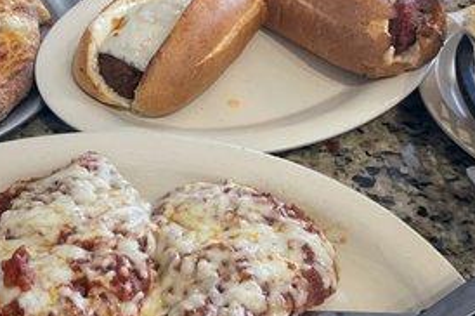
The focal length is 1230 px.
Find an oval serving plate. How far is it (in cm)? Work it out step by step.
Position in the image: (240, 94)
Opposite edges: (39, 59), (399, 101)
Size in pixels = sqrt((399 - 39)^2 + (101 - 59)^2) = 362 px
Actual size: about 23.1 cm
Depth = focal length * actual size / size in pixels = 1230 * 23.1 / 362 = 78.5 cm
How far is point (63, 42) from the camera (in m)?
0.798
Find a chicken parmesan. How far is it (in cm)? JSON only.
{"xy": [63, 245], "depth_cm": 62.3}
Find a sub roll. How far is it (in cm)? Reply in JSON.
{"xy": [349, 11], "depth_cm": 79.8}
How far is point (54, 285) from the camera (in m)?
0.605
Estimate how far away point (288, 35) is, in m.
0.833
